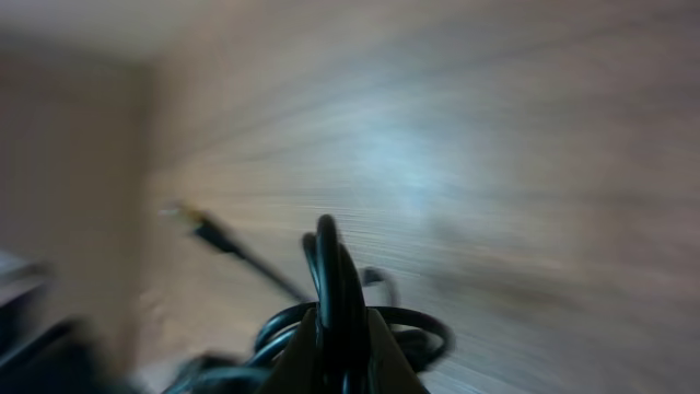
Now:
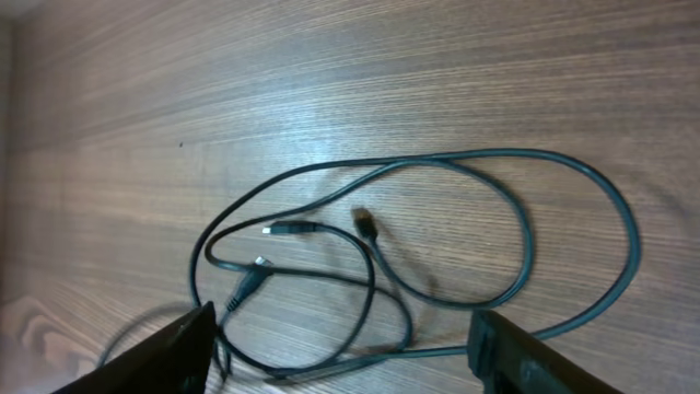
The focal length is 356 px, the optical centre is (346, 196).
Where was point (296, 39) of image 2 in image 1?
[342, 56]
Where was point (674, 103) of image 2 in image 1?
out of view
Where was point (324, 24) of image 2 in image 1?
[364, 39]
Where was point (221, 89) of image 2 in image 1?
[283, 107]
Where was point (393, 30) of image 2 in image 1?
[425, 36]
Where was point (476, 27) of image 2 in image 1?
[504, 23]
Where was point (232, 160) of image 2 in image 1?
[293, 170]
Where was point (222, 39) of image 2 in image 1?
[283, 64]
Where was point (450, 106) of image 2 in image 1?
[481, 104]
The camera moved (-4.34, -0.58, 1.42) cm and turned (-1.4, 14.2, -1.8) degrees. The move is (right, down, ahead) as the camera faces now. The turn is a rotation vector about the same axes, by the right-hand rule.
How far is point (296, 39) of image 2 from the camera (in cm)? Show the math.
Match in image 1: (342, 56)
Lens distortion: small
With the camera's turn undone = (342, 56) rotated by (1.4, -14.2, 1.8) degrees = (256, 40)
Parallax in x = 256 − 296 = -40 px
Pixels from centre = 256 − 346 = -90 px
Depth = (focal length × move right − pixels from centre × move ahead) / parallax = (356 × (-4.34) − (-90) × 1.42) / (-40) = (-1545.04 − (-127.8)) / (-40) = -1417.24 / (-40) = 35.4 cm
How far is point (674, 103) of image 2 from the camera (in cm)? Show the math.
Match in image 1: out of view, so can't triangulate
Depth ≈ 20.7 cm
